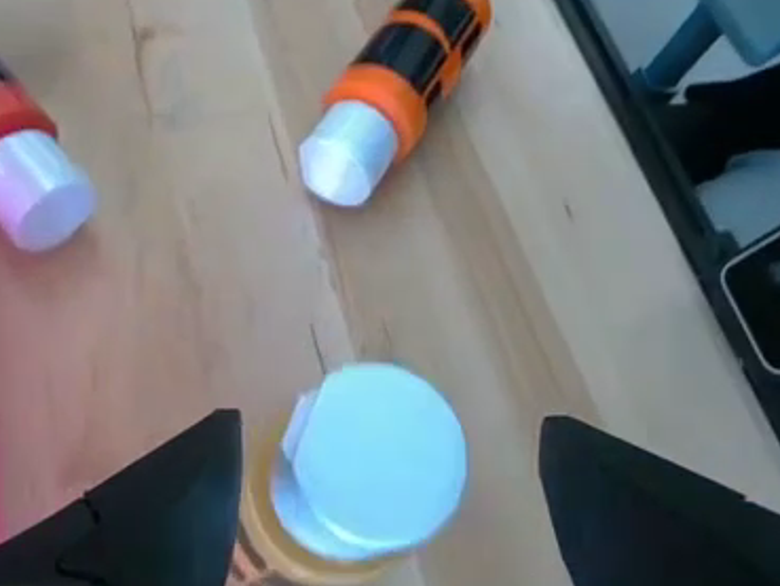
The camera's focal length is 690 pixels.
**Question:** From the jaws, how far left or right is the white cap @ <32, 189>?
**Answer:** It's 9.0 centimeters to the left.

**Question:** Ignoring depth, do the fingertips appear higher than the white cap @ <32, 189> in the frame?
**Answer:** No.

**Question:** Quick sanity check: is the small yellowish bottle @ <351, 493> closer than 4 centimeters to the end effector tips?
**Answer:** Yes

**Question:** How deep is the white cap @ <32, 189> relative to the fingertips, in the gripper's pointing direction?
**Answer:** Around 8.5 centimeters to go.

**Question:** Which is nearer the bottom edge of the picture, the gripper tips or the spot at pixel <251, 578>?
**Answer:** The spot at pixel <251, 578> is closer to the bottom edge than the gripper tips.

